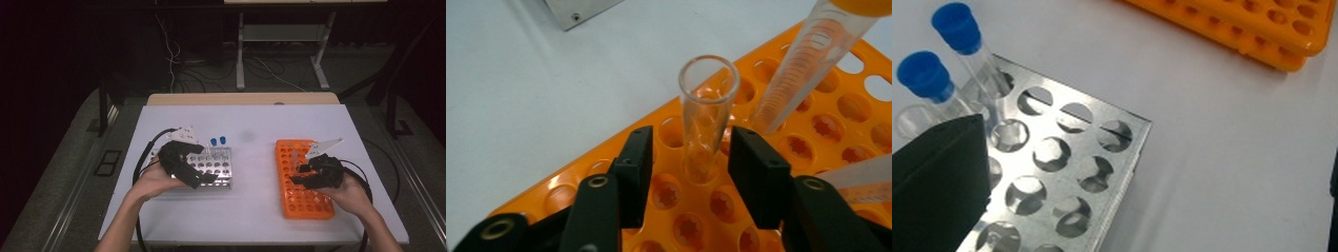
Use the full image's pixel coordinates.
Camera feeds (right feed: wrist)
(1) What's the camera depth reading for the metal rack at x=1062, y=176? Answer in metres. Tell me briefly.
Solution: 0.173 metres, roughly.
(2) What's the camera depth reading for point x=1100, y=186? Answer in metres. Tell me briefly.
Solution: 0.174 metres, roughly.
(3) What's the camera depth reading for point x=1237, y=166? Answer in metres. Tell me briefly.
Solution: 0.267 metres, roughly.
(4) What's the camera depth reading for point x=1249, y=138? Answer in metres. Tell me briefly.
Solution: 0.278 metres, roughly.
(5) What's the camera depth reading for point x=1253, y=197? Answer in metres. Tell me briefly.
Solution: 0.256 metres, roughly.
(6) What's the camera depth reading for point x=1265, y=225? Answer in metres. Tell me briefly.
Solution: 0.248 metres, roughly.
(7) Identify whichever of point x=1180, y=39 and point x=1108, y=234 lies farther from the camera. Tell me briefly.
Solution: Farther: point x=1180, y=39
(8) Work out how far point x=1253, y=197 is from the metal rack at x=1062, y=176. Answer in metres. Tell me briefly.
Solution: Around 0.154 metres, point to point.
